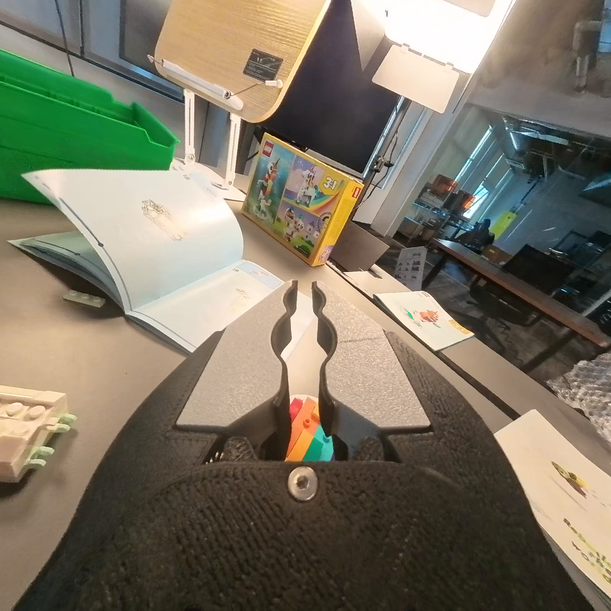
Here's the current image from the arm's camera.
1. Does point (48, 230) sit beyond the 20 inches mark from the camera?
No
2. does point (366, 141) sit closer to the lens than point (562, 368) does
Yes
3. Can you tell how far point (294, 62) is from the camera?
Approximately 15.6 inches
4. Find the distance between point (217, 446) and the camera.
Approximately 2.4 inches
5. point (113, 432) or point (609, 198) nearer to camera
Point (113, 432)
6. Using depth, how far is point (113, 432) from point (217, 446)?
Approximately 4.6 inches
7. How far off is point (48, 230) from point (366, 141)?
Approximately 84.8 inches
